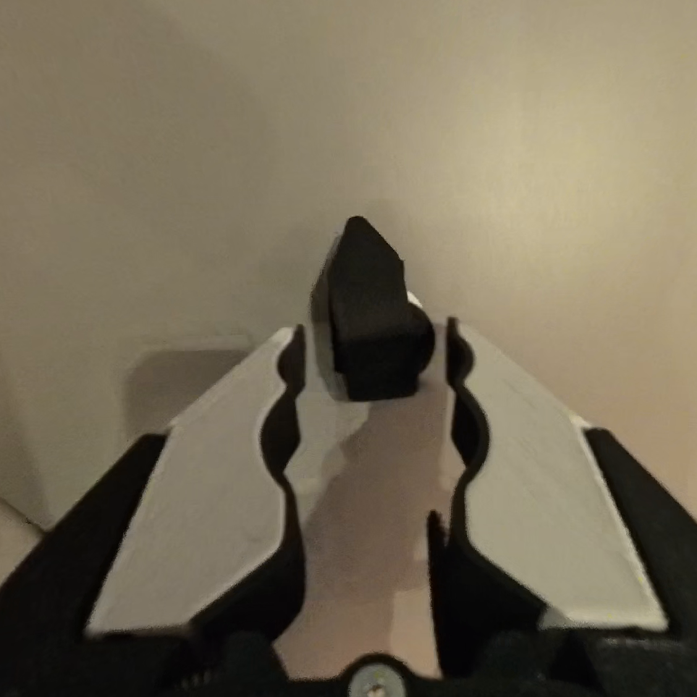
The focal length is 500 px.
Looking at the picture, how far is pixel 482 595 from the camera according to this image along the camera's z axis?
0.220 ft

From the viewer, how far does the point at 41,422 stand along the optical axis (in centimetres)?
17.8

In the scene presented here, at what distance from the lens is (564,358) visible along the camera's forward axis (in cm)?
16.1

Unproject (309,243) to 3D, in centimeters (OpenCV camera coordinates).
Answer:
(-1.1, -3.3, 16.5)

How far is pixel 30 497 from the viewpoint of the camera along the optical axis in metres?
0.181

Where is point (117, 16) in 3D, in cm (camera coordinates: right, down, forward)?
(-6.8, -9.9, 16.2)

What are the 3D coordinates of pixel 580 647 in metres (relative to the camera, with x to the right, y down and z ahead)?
(0.028, 0.036, 0.056)

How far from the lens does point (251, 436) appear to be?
9.1 cm

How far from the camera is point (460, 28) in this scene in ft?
0.506

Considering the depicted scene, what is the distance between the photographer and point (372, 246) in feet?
0.482

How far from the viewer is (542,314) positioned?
0.161 m

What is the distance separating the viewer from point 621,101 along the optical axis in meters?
0.152

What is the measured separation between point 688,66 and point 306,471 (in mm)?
176
